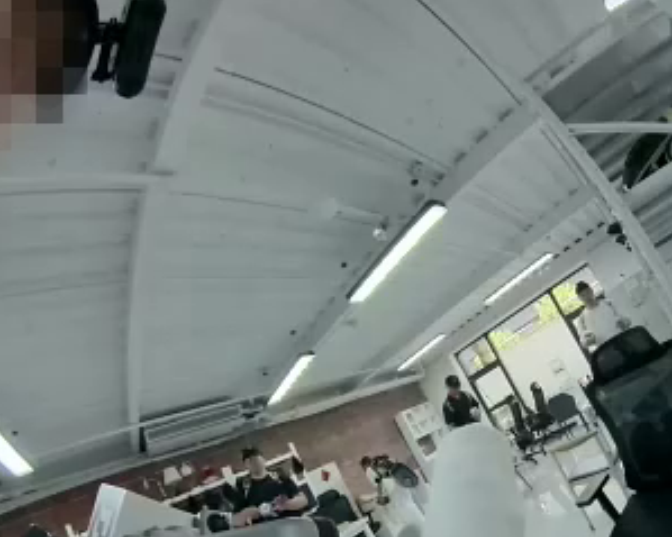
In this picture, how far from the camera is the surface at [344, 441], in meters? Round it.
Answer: 5.3 m
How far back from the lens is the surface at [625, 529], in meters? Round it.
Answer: 0.7 m
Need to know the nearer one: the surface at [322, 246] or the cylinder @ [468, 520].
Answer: The cylinder @ [468, 520]
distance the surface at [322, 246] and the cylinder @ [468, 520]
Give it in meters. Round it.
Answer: 3.2 m
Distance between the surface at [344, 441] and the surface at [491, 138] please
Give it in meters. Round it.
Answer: 4.9 m
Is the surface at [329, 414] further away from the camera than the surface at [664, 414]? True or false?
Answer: True
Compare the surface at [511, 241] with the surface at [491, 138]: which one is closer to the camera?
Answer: The surface at [491, 138]
